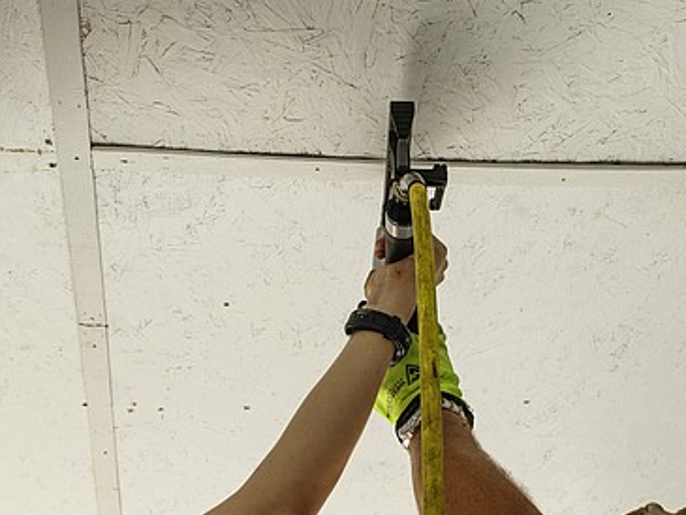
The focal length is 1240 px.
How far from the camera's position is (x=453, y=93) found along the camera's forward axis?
5.08 ft

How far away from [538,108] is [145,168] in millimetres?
513

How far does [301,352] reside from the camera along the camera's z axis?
1925 millimetres

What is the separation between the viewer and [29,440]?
207 centimetres

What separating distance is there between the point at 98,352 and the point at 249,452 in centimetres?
36

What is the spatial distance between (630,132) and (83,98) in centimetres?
70

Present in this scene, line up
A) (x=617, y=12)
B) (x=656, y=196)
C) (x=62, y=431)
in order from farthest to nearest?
(x=62, y=431)
(x=656, y=196)
(x=617, y=12)

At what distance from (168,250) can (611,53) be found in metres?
0.66

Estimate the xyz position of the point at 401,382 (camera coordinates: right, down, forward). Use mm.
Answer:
(70, 149, 1491)

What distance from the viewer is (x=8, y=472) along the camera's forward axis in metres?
2.13

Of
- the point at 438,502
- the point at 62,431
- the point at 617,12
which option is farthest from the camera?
the point at 62,431

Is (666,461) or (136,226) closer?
(136,226)

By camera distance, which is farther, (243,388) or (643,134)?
(243,388)

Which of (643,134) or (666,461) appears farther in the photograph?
(666,461)

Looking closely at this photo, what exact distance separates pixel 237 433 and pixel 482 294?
1.64 feet

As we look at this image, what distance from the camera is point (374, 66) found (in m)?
1.50

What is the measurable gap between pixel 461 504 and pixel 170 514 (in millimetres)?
1096

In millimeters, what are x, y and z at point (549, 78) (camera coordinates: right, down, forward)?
(257, -223, 1531)

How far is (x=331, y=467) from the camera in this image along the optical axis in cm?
131

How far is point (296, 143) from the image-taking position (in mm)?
1614

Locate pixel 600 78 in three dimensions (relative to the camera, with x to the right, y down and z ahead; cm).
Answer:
(32, -22, 153)

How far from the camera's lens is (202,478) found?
2169mm

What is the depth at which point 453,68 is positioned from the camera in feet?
4.96
